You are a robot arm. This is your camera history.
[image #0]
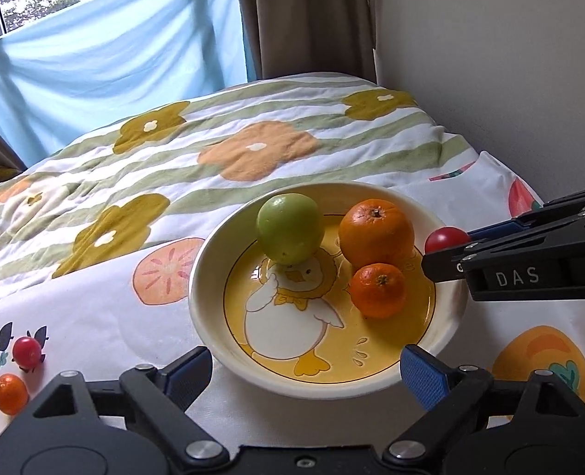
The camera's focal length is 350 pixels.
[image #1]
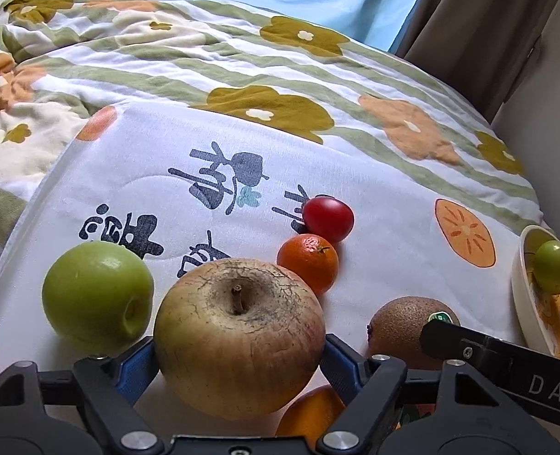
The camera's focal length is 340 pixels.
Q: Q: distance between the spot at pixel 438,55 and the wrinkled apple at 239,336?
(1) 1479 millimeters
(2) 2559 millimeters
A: 1
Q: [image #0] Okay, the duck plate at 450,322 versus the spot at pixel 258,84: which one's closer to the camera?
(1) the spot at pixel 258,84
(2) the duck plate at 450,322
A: 2
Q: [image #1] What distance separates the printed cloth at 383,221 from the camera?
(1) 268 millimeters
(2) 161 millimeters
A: 1
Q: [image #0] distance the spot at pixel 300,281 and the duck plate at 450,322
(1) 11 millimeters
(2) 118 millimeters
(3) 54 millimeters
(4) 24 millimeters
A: 2
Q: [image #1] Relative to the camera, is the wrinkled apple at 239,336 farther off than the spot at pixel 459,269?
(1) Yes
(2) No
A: 2
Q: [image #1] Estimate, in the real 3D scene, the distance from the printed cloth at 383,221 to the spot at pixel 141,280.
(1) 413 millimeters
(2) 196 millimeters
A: 2
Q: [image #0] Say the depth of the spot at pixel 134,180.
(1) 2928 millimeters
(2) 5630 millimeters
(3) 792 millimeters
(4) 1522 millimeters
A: 3
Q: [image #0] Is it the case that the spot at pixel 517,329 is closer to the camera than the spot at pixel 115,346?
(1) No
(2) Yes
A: 2
